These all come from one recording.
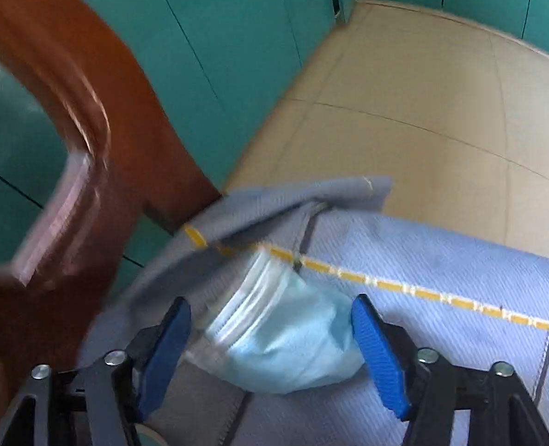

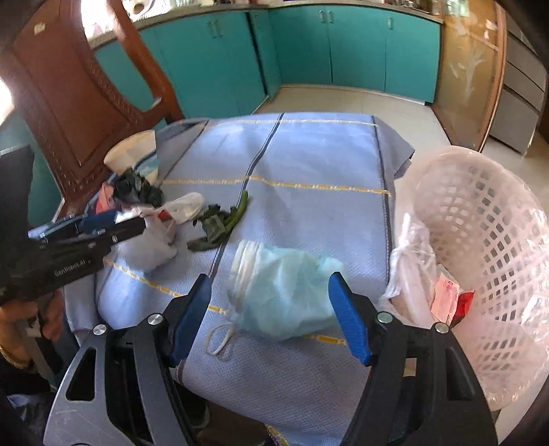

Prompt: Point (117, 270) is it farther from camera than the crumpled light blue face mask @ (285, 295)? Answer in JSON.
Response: {"value": true}

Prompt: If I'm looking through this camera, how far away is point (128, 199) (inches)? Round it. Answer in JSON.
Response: {"value_in": 10}

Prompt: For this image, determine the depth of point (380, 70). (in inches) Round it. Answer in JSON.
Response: {"value_in": 44}

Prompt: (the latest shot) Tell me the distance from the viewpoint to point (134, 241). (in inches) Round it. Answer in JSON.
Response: {"value_in": 7}

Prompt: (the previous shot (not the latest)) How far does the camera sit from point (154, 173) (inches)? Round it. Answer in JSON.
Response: {"value_in": 5}

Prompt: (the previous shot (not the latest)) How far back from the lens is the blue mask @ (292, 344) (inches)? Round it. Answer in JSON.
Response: {"value_in": 4}

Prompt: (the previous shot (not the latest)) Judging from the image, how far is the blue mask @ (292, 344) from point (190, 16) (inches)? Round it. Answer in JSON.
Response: {"value_in": 21}

